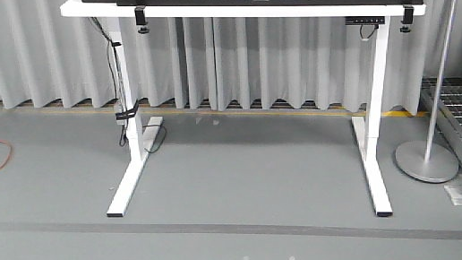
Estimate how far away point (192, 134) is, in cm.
226.5
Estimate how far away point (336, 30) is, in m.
2.240
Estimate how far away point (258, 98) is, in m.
2.397
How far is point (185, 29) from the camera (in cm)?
221.5
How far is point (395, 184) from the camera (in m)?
1.914
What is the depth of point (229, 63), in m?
2.333
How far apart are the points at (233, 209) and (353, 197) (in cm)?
50.2
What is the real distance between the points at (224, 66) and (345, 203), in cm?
93.8
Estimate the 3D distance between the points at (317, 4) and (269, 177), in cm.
89.0
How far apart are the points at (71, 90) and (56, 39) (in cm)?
29.2
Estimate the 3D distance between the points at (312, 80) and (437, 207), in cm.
88.0
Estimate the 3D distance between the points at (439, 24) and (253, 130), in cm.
111.2
